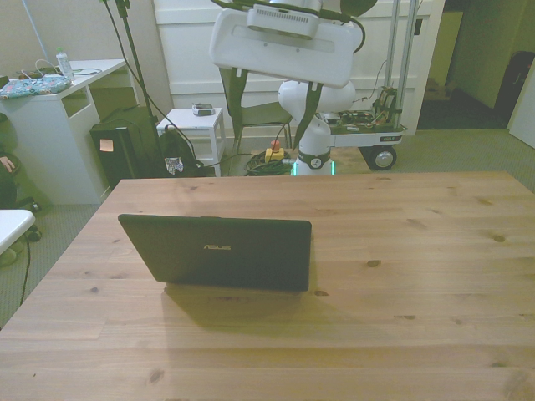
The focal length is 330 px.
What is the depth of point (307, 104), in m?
0.45
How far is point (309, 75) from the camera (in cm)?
44.0
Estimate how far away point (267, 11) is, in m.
0.43
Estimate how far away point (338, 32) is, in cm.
42.4
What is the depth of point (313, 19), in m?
0.43
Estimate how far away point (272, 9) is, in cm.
42.2
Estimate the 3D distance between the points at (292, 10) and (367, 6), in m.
0.16
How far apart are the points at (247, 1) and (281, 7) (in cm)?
4.3
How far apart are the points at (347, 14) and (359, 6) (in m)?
0.08
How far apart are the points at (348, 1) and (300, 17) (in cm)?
12.2
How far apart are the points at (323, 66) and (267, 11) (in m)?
0.10
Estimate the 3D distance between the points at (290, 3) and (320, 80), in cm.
9.9
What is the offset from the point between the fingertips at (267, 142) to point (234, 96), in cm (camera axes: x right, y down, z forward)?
-4.6, -6.1, -2.0
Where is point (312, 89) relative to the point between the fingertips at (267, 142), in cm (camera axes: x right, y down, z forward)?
6.2, -6.6, -3.2
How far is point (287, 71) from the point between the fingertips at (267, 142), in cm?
10.1
